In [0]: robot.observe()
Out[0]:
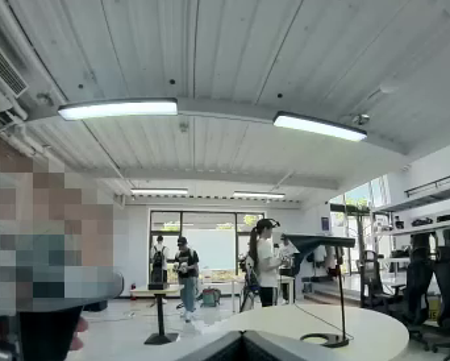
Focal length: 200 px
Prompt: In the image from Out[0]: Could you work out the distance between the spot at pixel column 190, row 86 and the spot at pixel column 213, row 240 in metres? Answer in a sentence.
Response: I'd say 3.21 meters.

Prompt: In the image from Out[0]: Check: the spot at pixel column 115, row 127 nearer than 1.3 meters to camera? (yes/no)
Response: no

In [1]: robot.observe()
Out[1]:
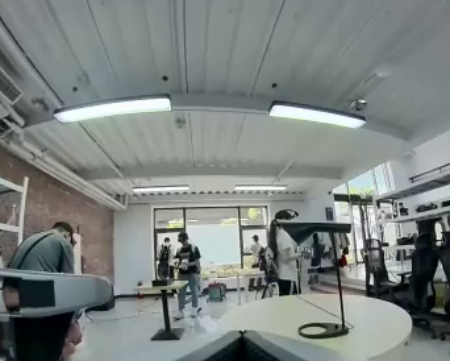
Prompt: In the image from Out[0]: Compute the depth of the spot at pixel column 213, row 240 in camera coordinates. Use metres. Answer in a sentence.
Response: It's about 4.19 meters away.

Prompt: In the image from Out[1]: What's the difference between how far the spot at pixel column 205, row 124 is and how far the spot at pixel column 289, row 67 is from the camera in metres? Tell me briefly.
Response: Estimated 0.77 meters.

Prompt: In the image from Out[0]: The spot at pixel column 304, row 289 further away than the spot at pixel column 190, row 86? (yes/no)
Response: yes

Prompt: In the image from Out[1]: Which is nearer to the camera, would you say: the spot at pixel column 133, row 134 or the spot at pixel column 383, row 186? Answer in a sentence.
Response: The nearer one is the spot at pixel column 133, row 134.

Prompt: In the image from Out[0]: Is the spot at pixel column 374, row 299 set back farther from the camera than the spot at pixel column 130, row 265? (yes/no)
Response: no

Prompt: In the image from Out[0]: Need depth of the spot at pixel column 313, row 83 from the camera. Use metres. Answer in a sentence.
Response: Its depth is about 1.67 meters.

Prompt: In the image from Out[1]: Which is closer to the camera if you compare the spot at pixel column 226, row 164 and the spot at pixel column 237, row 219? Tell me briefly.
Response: the spot at pixel column 226, row 164

